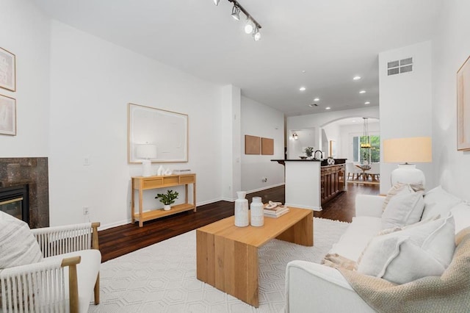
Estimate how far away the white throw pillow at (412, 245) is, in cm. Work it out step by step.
Endpoints: (356, 270), (455, 242)
Real size ~ 39.3 cm
Size in the image = sqrt((455 - 356)**2 + (270 - 242)**2) = 103 px
Focal length ~ 210 px
Depth = focal length * real size / size in the image = 210 * 39.3 / 103 = 80.1 cm
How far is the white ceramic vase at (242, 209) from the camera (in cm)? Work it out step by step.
Endpoints: (241, 190), (241, 227)
Real size ~ 33.5 cm
Size in the image = 227 - 190 = 37 px
Depth = focal length * real size / size in the image = 210 * 33.5 / 37 = 190.1 cm
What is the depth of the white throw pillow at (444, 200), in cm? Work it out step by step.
Endpoints: (421, 219), (461, 199)
Real size ~ 31.5 cm
Size in the image = sqrt((461 - 421)**2 + (219 - 199)**2) = 45 px
Depth = focal length * real size / size in the image = 210 * 31.5 / 45 = 147.0 cm
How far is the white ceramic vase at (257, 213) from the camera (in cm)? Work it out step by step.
Endpoints: (257, 196), (257, 226)
Real size ~ 27.9 cm
Size in the image = 226 - 196 = 30 px
Depth = focal length * real size / size in the image = 210 * 27.9 / 30 = 195.3 cm
